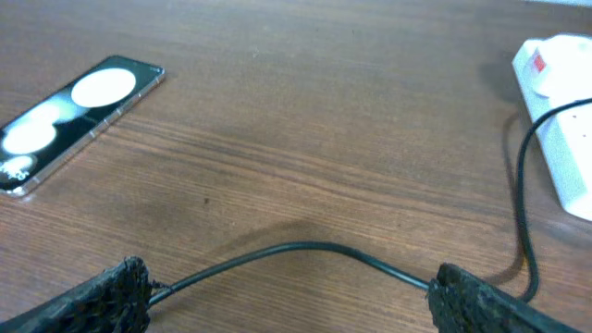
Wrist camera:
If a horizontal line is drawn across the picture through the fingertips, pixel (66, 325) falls below it.
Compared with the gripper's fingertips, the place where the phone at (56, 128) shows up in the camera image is higher.
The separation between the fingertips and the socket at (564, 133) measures 24.8 centimeters.
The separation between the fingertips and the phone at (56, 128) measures 26.3 centimeters.
